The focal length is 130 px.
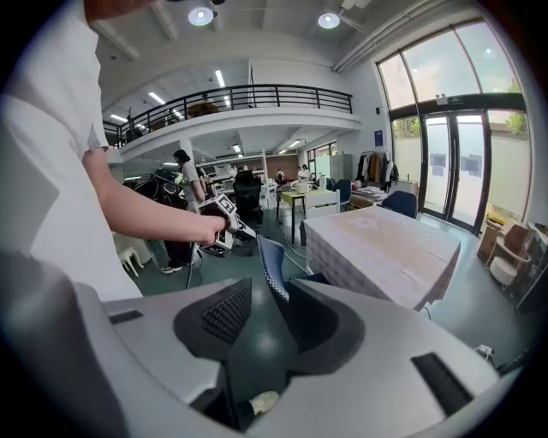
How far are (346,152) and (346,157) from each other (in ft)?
1.517

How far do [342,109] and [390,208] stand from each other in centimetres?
421.8

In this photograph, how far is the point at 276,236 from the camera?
2.226 meters

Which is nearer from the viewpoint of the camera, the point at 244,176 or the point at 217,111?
the point at 244,176

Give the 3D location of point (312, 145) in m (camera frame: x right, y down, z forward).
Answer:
(1.744, -3.141, 5.170)

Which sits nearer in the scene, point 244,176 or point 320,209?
point 320,209

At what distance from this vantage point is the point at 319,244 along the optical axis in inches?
25.21

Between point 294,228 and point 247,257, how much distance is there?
0.782m

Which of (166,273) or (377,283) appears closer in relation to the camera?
(377,283)

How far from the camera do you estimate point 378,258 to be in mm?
397

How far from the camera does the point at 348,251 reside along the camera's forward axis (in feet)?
1.542

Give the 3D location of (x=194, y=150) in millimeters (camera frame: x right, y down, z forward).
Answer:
(-2840, -2436, 3998)

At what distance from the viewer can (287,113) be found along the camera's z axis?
286.0 cm

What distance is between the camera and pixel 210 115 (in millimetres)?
2560

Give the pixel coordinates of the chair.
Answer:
[272,268]

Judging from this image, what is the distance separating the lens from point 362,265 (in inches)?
15.19

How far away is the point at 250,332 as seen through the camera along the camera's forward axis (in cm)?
79.0

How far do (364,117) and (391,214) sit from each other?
4.426 meters
